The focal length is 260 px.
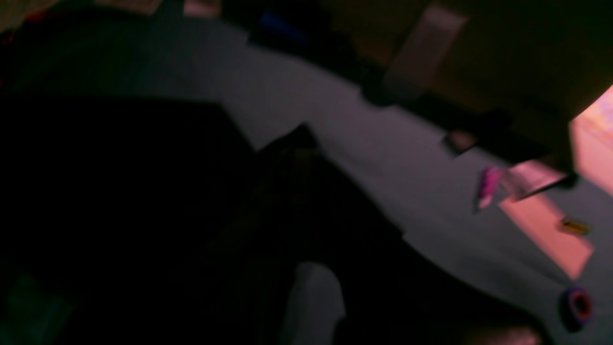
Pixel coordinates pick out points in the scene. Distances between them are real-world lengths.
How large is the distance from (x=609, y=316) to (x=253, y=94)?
1.887 feet

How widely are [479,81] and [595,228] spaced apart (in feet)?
1.04

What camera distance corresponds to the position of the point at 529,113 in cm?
50.9

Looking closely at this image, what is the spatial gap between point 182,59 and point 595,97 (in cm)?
76.6

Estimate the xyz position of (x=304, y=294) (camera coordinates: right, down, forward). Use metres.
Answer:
(-0.003, 0.133, 0.286)

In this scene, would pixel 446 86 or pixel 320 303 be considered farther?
pixel 446 86

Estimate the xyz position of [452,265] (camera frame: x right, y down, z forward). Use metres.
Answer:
(0.185, 0.118, 0.333)

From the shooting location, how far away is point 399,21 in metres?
0.51

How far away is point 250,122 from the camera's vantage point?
0.37 meters

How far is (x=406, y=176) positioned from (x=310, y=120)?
0.16 meters

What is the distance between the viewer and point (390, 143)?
1.317ft

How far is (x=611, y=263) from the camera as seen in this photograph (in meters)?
0.38

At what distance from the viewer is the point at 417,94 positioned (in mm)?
464

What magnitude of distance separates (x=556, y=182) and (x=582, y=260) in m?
0.13

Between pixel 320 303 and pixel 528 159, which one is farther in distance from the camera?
pixel 528 159

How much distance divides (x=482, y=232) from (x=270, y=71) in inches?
15.48

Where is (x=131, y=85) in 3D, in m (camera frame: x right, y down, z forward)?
(-0.240, -0.120, 0.356)

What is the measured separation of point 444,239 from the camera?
347 millimetres

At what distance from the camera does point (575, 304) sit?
33.2 centimetres

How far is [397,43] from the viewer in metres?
0.53

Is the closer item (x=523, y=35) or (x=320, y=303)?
(x=320, y=303)
